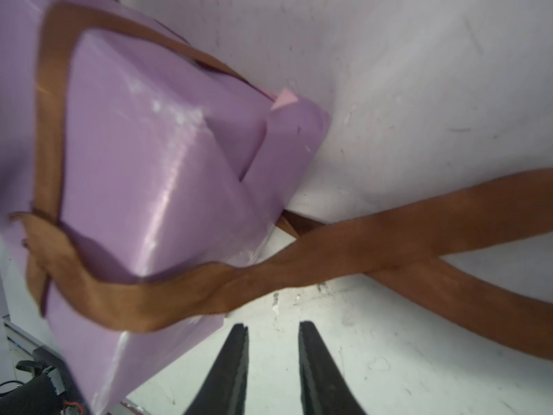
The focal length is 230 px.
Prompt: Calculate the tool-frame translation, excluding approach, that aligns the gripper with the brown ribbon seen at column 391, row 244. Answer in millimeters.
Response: right 51 millimeters, up 28 millimeters

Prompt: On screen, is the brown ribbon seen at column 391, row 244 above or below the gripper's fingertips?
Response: above

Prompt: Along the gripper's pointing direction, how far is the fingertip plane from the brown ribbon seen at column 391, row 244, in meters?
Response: 0.020 meters

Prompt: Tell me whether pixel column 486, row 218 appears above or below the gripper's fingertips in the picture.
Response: above

